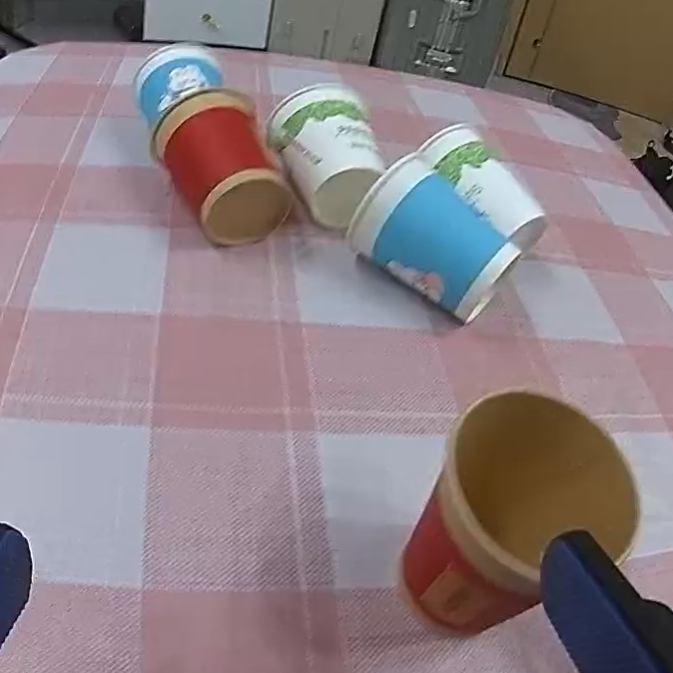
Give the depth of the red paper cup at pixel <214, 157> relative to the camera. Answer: The estimated depth of the red paper cup at pixel <214, 157> from the camera is 33.8 centimeters.
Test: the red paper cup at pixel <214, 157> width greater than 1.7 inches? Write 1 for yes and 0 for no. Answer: 1
